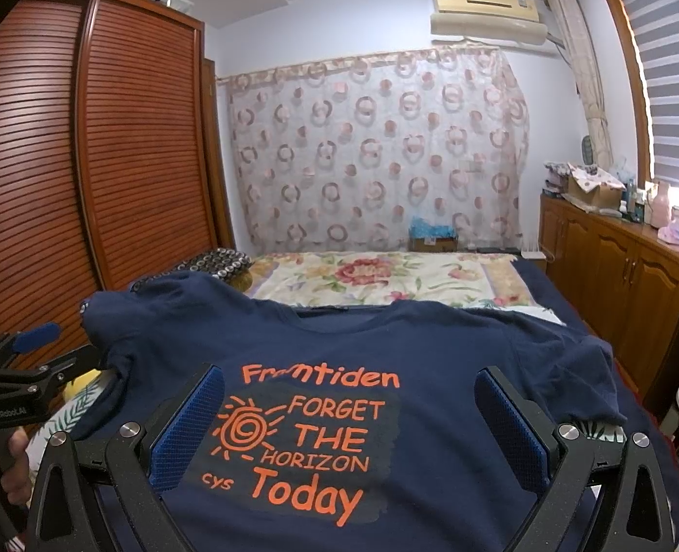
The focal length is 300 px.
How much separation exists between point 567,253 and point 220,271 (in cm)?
198.0

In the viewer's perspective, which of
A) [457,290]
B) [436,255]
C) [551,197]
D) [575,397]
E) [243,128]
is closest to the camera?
[575,397]

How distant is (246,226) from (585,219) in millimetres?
2497

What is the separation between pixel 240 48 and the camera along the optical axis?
6.204 ft

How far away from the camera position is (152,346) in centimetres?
33.9

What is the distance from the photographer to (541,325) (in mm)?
335

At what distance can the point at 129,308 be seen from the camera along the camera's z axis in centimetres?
37.7

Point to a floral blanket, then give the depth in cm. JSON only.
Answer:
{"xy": [372, 278], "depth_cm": 131.0}

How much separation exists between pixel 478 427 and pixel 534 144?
7.539 ft

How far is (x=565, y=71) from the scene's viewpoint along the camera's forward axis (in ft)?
4.620

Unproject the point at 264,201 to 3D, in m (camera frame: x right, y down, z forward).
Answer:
(-0.609, -0.601, 2.340)

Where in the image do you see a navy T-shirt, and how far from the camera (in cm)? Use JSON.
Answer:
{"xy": [436, 361], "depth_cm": 32.9}

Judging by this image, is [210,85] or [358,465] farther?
[210,85]

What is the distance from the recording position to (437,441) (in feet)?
0.733

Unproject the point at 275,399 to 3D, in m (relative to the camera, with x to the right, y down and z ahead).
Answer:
(-0.069, 0.132, 0.299)

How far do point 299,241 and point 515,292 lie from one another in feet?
5.687

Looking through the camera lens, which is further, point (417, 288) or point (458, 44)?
point (458, 44)

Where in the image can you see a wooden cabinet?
[626, 273]

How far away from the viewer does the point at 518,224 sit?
6.415 ft

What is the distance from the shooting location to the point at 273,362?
36.4 cm
